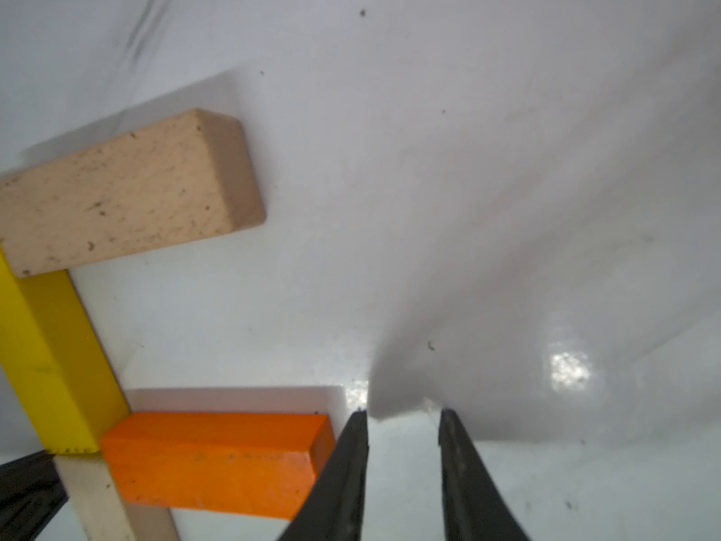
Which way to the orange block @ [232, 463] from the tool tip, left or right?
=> Left.
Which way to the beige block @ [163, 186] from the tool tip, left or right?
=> Left.
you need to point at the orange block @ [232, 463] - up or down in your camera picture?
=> Down.
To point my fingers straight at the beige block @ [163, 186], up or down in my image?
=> Up.
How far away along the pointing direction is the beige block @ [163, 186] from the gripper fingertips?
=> Roughly 1.4 cm.
